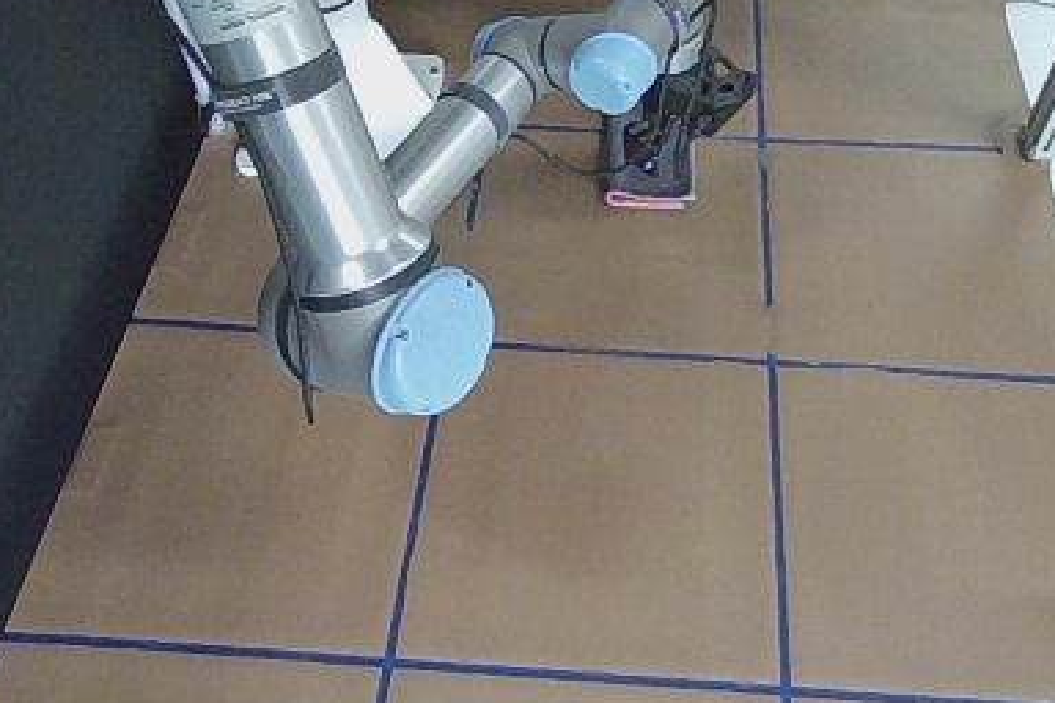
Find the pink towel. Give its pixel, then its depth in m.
(619, 199), 1.390 m
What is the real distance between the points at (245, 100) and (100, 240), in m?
0.822
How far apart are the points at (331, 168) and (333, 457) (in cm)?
51.1
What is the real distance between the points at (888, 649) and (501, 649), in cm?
39.2
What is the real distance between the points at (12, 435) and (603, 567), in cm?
72.2
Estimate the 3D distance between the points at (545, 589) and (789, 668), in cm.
26.1
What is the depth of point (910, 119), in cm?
149.3
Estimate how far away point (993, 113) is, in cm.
149.6
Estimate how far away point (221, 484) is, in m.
1.140
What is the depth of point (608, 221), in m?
1.369
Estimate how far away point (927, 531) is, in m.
1.107
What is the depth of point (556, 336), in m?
1.255
